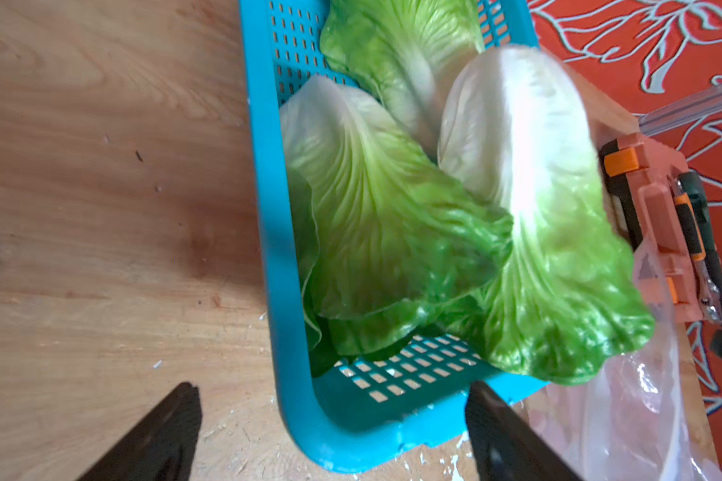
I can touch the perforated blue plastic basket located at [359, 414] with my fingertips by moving 12 millimeters to the right, 45 millimeters down and 24 millimeters forward.
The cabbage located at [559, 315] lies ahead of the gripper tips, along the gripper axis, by 60 millimeters.
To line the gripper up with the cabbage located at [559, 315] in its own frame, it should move 114 millimeters to the right and 26 millimeters down.
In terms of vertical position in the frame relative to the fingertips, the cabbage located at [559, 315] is further up.
